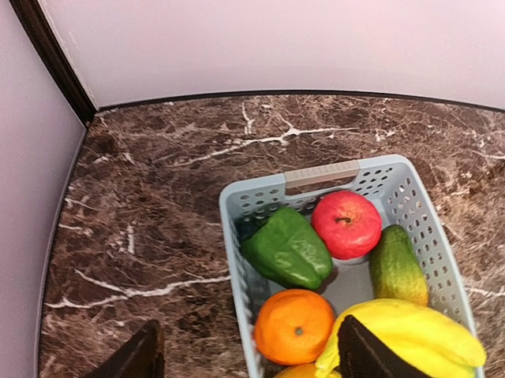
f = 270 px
**Passing an item from the spot of the banana near (x=393, y=319) to the spot of the green pepper near (x=286, y=251), which image direction does it move: right or left?**
left

**If the photo is rotated 180 degrees, on which side of the banana near (x=393, y=319) does the green pepper near (x=286, y=251) appear, right or left?**
right

**Suppose someone pokes the basket near (x=388, y=180) so it slides left in the picture; does it go away from the centre or toward the centre of the frame?**
toward the centre

